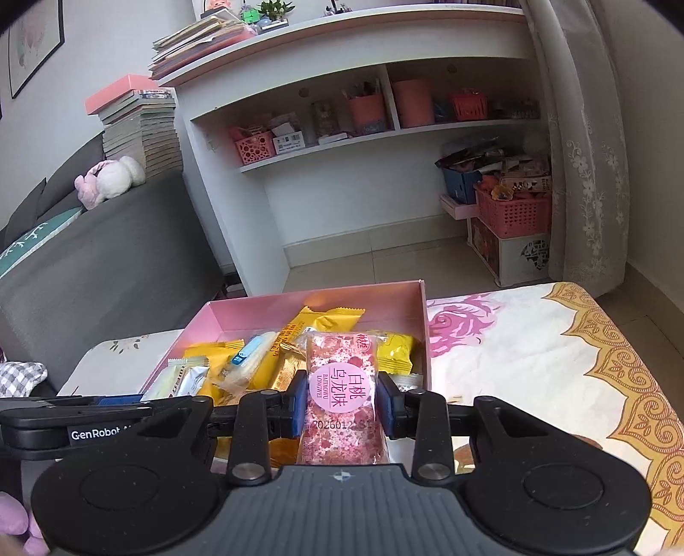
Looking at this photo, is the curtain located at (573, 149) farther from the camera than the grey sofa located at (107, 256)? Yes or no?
No
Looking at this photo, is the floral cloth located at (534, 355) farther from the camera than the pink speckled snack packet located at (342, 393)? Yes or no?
Yes
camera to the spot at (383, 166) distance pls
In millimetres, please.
Around 1040 millimetres
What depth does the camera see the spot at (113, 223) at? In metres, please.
Around 0.622 metres
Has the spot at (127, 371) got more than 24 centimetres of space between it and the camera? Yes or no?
Yes
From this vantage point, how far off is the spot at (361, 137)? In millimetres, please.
Around 813 millimetres
